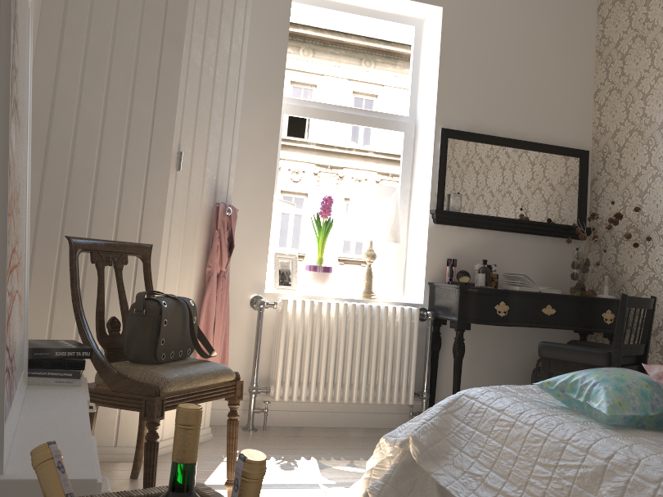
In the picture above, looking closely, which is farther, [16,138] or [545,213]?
[545,213]

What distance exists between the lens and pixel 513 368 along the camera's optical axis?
4457mm

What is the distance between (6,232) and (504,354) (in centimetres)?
357

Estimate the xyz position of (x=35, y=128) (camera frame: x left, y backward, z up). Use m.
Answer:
(1.22, -2.90, 0.49)

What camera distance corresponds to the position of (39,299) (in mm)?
2921

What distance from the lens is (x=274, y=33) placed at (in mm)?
3922

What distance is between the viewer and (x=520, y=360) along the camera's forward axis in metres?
4.47

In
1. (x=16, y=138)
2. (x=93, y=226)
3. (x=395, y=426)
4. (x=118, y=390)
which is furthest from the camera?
(x=395, y=426)

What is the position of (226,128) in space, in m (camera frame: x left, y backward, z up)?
(0.51, -3.46, 0.58)

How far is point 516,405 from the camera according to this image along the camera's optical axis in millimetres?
2287

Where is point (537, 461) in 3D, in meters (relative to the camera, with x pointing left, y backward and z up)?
(-0.56, -2.06, -0.57)

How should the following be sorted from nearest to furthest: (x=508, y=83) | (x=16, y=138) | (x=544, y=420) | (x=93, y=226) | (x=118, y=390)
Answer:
(x=16, y=138) → (x=544, y=420) → (x=118, y=390) → (x=93, y=226) → (x=508, y=83)

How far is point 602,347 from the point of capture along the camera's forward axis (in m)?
3.83

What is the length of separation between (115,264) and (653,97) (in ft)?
10.5

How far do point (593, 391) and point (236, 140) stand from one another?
6.85 ft

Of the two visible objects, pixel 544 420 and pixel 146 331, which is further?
pixel 146 331

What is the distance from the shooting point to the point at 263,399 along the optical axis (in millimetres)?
3901

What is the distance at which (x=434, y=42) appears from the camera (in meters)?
4.36

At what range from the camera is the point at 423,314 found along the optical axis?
13.6 feet

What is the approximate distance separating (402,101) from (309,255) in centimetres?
114

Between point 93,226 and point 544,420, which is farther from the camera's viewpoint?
point 93,226

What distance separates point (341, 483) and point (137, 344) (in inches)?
43.5

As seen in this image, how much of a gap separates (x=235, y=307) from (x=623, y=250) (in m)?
2.30
